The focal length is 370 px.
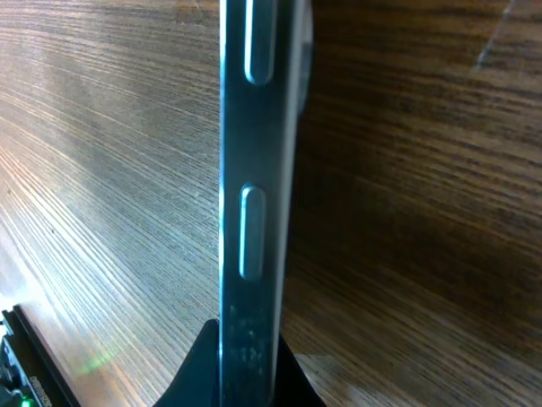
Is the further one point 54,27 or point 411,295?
point 54,27

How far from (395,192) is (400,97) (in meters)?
0.020

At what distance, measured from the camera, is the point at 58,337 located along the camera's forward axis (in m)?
0.331

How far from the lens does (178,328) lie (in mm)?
165

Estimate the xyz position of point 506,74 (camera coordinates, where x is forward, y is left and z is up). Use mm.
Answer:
(64, -39, 22)

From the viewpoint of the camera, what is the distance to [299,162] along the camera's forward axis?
97 mm

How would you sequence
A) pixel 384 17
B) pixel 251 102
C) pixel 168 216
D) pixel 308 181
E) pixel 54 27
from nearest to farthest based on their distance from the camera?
pixel 251 102, pixel 384 17, pixel 308 181, pixel 168 216, pixel 54 27

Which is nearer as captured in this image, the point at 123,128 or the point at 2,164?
the point at 123,128

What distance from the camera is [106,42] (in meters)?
0.145

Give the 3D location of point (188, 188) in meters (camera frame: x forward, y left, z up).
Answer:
(0.133, 0.030, 0.006)

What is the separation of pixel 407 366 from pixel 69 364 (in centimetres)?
34.5

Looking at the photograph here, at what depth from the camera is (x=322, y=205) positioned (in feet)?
0.314

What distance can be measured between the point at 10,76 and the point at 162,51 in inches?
7.25

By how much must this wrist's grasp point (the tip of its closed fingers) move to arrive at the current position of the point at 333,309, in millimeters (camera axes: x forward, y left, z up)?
(7, -24, 6)

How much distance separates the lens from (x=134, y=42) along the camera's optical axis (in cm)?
13.2

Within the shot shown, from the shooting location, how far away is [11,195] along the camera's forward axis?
0.318m

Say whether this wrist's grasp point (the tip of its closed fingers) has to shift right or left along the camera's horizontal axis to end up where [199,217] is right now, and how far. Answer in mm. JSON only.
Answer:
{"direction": "left", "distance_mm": 19}

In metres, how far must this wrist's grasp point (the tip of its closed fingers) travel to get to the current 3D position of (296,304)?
0.023

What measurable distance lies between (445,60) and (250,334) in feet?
0.197

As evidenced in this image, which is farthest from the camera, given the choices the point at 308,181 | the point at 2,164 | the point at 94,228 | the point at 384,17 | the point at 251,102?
the point at 2,164

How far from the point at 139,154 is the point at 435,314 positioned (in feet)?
0.397

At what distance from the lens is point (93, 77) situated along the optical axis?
0.523 feet

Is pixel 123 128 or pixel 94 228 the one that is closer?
pixel 123 128

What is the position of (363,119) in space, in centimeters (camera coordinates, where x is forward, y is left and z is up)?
(8.3, -2.0, 1.9)

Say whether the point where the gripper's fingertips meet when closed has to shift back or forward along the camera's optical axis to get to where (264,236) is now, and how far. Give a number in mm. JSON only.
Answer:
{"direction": "back", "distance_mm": 39}

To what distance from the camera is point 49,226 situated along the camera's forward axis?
26.2cm

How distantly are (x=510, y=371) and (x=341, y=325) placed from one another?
0.126ft
